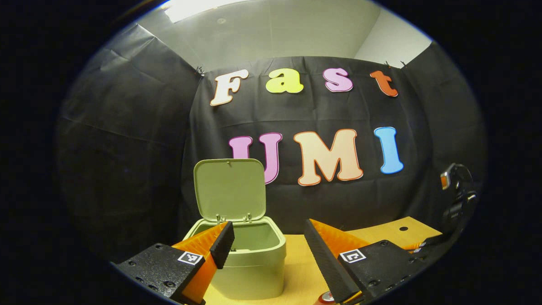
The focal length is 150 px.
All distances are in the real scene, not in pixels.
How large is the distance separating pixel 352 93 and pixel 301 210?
80.4 cm

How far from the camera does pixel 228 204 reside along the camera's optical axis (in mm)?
367

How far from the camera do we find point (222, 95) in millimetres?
858

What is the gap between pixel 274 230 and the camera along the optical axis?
0.29 m

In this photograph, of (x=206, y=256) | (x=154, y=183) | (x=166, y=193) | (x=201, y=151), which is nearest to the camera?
(x=206, y=256)

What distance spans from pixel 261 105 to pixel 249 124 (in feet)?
0.48

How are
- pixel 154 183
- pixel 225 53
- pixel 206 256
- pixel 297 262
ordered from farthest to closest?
pixel 225 53 → pixel 154 183 → pixel 297 262 → pixel 206 256

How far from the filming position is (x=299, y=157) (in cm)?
71.8

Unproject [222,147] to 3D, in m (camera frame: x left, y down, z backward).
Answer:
(0.283, -0.037, -0.821)

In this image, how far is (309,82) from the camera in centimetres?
76.5

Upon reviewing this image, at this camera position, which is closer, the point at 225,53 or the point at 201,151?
the point at 201,151

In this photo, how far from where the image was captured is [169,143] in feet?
2.19

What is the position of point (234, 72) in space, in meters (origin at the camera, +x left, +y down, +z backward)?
(0.262, -0.651, -0.878)

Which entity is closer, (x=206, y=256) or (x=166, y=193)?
(x=206, y=256)

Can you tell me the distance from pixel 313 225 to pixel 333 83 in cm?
89.6

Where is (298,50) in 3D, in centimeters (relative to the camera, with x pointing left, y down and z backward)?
(-33.9, -141.7, -133.2)

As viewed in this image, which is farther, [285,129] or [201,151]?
[201,151]

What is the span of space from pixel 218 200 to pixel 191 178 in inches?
22.06

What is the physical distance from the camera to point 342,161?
0.67m

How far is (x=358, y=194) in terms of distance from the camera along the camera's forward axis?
0.63m

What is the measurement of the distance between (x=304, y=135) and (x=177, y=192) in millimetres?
824

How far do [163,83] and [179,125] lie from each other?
12.48 inches

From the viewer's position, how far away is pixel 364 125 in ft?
2.17
